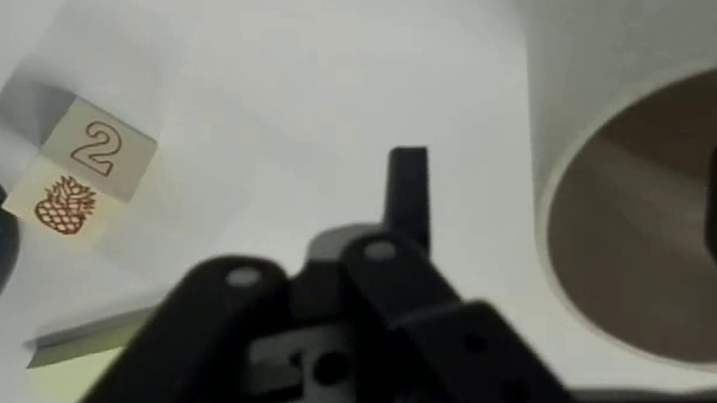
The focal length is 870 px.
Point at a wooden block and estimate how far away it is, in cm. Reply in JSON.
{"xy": [82, 176], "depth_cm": 25.6}
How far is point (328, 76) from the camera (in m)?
0.27
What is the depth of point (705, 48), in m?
0.15
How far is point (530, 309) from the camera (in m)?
0.33
